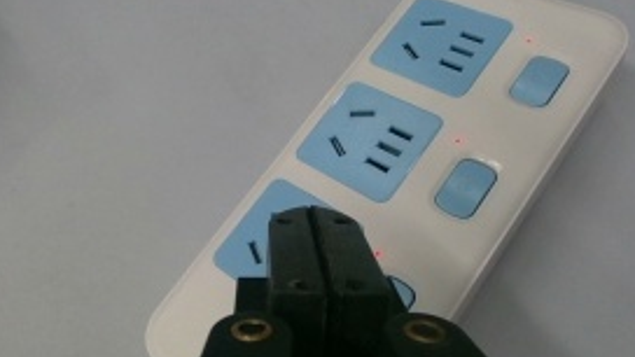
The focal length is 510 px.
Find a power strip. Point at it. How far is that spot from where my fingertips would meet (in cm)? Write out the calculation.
Where the fingertips would meet: pixel (296, 239), depth ≈ 11.2 cm
Power strip: pixel (426, 148), depth ≈ 15.0 cm
Forward = object depth − fingertip depth = 15.0 − 11.2 = 3.8 cm
Right of the fingertips ≈ 4.2 cm
Down from the fingertips ≈ -2.5 cm
Straight-line distance = √(forward² + right² + down²) = √(3.8² + 4.2² + (-2.5)²) = 6.2 cm
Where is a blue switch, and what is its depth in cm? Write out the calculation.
Position in the image: (542, 75)
Opposite edges: (524, 71), (555, 92)
Size in the image = √((555 − 524)² + (92 − 71)²) = 37 px
True size ≈ 1.1 cm
Depth = focal length × true size / size in the image = 510 × 1.1 / 37 = 15.2 cm
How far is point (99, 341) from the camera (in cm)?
18.6
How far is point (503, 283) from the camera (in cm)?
15.6
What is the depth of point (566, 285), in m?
0.150
